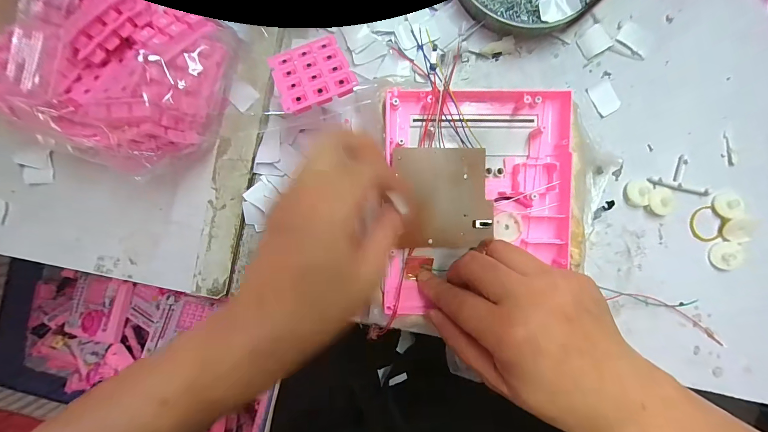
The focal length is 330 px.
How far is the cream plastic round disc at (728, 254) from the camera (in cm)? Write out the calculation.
Endpoints: (707, 256), (745, 256)
True span ≈ 3.2 cm
Span in pixels = 745 - 707 = 38 px
Distance from the camera = focal length · true span / span in pixels = 330 · 3.2 / 38 = 27.8 cm
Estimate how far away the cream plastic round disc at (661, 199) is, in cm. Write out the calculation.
Endpoints: (661, 186), (661, 216)
True span ≈ 2.4 cm
Span in pixels = 216 - 186 = 30 px
Distance from the camera = focal length · true span / span in pixels = 330 · 2.4 / 30 = 26.4 cm
